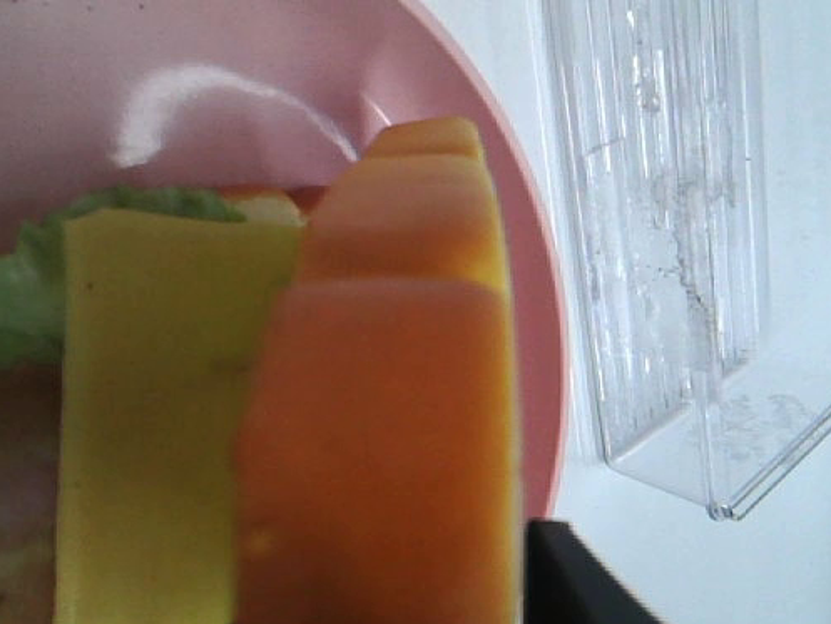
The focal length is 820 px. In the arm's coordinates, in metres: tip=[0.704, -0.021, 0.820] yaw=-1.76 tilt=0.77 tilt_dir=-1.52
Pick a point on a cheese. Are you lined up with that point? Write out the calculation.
Cheese: pixel (156, 420)
Spot straight below the gripper: (163, 449)
Gap right in the picture ≈ -0.017 m
Gap up in the picture ≈ 0.017 m
Picture right, in the arm's axes = (cos(yaw), sin(yaw)) = (cos(-1.76), sin(-1.76)) = (-0.188, -0.982)
Picture up, in the arm's axes = (-sin(yaw), cos(yaw)) = (0.982, -0.188)
Move = gap right × picture right + gap up × picture up = -0.017 × (-0.188, -0.982) + 0.017 × (0.982, -0.188) = (0.020, 0.013) m
Target = tip + move = (0.704, -0.021) + (0.020, 0.013) = (0.724, -0.008) m
Length of the move = √(0.020² + 0.013²) = 0.024 m
Lined up (within 0.02 m)? 0.024 ≥ 0.02, so no
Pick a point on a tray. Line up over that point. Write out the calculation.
Tray: pixel (706, 251)
Spot straight below the gripper: (163, 449)
Gap right in the picture ≈ 0.235 m
Gap up in the picture ≈ 0.036 m
Picture right, in the arm's axes = (cos(yaw), sin(yaw)) = (cos(-1.76), sin(-1.76)) = (-0.188, -0.982)
Picture up, in the arm's axes = (-sin(yaw), cos(yaw)) = (0.982, -0.188)
Move = gap right × picture right + gap up × picture up = 0.235 × (-0.188, -0.982) + 0.036 × (0.982, -0.188) = (-0.009, -0.238) m
Target = tip + move = (0.704, -0.021) + (-0.009, -0.238) = (0.695, -0.259) m
Length of the move = √((-0.009)² + (-0.238)²) = 0.238 m
Lined up to begin with (within 0.02 m)? 0.238 ≥ 0.02, so no
